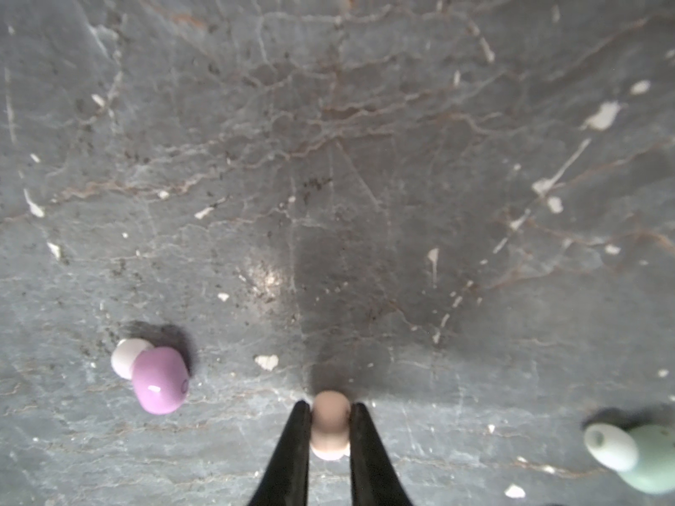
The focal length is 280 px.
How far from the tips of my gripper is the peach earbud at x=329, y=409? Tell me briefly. Something like 3 mm.
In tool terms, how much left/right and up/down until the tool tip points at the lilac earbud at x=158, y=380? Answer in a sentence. The offset is 54 mm to the left and 12 mm up.
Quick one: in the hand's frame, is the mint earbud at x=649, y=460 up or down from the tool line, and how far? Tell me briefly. Estimate: 6 mm down.
